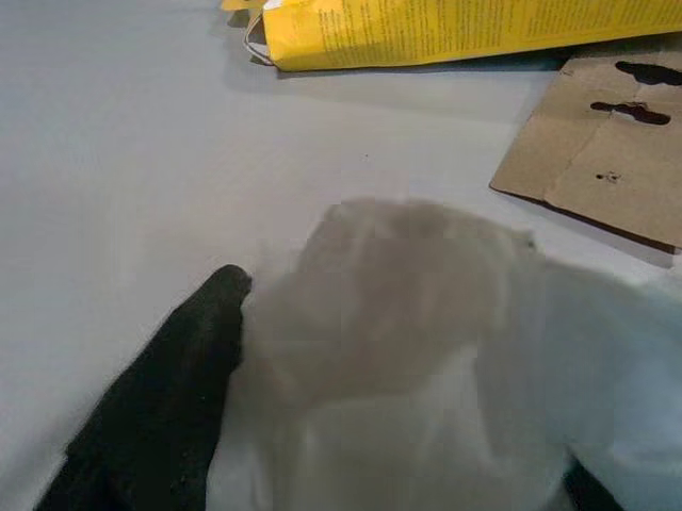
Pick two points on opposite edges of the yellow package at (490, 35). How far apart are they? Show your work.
True size ~ 12.6 cm
Opposite edges: (265, 35), (645, 35)
Apparent size = 645 - 265 = 380 px
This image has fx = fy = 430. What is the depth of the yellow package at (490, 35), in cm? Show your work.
Depth = focal length * true size / apparent size = 430 * 12.6 / 380 = 14.3 cm
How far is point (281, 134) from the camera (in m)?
0.143
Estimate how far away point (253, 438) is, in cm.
7.3
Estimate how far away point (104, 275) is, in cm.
11.1
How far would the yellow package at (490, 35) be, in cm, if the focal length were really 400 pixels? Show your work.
Depth = focal length * true size / apparent size = 400 * 12.6 / 380 = 13.3 cm
